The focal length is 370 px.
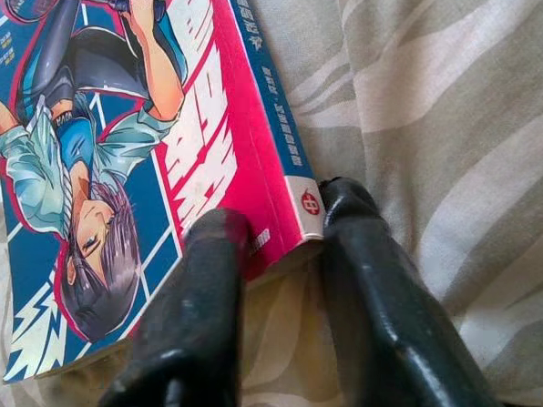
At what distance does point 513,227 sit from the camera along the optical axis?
0.069 meters

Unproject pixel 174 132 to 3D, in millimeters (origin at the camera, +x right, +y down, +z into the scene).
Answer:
(-31, -23, 115)

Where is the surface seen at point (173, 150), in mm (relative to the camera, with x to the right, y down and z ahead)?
(-31, -17, 114)

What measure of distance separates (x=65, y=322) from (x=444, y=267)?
125 mm

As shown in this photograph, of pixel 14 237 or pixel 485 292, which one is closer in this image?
pixel 485 292

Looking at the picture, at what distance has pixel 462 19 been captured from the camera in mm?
71

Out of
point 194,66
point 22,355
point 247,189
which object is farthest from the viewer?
point 22,355

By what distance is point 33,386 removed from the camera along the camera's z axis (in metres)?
0.148

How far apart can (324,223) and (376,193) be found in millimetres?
14

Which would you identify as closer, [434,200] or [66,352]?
[434,200]

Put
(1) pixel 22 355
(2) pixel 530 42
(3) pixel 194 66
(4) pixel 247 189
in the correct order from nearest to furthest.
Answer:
(2) pixel 530 42 → (4) pixel 247 189 → (3) pixel 194 66 → (1) pixel 22 355

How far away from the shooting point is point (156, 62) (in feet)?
0.399

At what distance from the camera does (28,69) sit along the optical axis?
0.533ft

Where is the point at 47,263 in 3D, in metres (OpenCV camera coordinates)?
(-0.086, 0.023, 0.140)

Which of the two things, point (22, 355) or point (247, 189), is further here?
point (22, 355)

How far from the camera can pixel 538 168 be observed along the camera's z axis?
66 millimetres

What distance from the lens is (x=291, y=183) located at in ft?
0.269

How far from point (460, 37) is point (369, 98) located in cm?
2.1

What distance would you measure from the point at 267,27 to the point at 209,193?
0.164 feet

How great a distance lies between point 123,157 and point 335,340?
9.1 cm

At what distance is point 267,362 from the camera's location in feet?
0.334

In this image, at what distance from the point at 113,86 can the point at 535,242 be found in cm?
13.5

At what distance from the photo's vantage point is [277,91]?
0.095m
